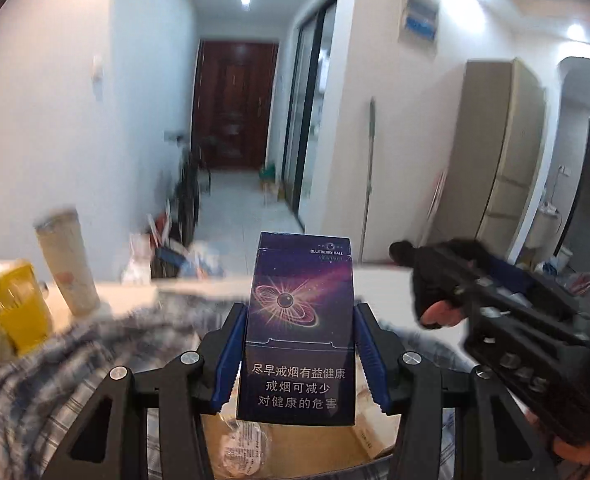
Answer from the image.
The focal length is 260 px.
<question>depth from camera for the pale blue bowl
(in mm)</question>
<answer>I can't answer that: there isn't a pale blue bowl in the photo.</answer>
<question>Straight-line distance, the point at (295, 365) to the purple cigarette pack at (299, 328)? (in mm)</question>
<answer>Close to 17 mm.</answer>
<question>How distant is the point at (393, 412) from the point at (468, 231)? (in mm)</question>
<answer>I'd say 1819 mm.</answer>
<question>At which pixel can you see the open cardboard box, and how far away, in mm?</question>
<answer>(301, 452), 200 mm</answer>
